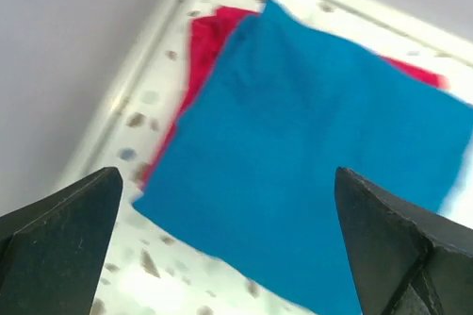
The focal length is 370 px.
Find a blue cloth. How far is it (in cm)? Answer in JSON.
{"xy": [298, 102], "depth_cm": 36.3}
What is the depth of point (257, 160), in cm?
34.8
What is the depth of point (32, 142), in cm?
32.6
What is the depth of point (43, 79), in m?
0.302
